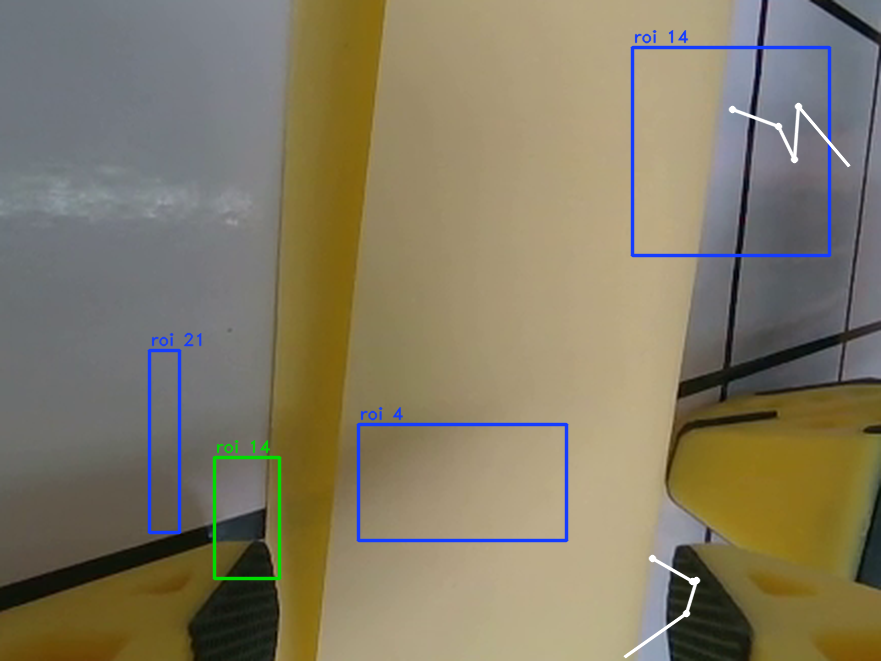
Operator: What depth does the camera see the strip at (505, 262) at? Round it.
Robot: About 11 cm
